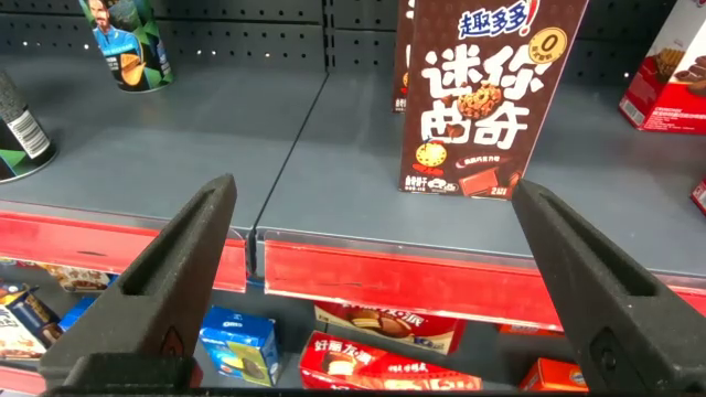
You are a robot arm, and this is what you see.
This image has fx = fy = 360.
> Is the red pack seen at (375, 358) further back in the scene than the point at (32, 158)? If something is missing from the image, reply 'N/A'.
yes
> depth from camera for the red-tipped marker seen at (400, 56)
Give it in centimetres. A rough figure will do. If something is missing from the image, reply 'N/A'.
N/A
